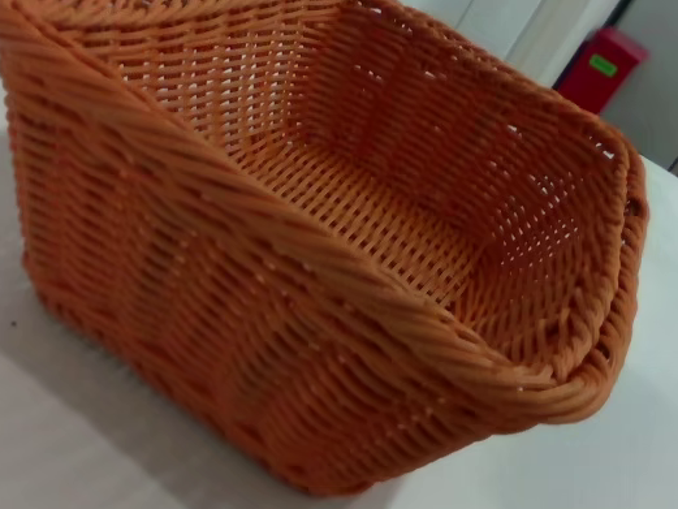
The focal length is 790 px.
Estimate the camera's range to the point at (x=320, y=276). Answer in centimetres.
18.5 cm.
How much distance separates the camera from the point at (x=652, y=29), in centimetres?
275.3 cm.
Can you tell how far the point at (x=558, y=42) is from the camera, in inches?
88.3 in.
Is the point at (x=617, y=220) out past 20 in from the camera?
No.
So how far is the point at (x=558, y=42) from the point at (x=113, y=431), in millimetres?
2213 mm.
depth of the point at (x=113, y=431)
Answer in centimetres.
23.6 cm.
